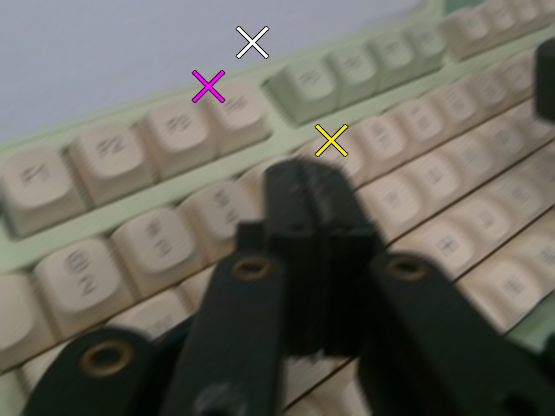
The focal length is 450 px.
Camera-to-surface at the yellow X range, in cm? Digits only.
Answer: 13.2
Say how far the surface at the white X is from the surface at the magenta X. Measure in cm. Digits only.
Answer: 8.6
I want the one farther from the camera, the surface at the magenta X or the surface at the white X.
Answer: surface at the white X
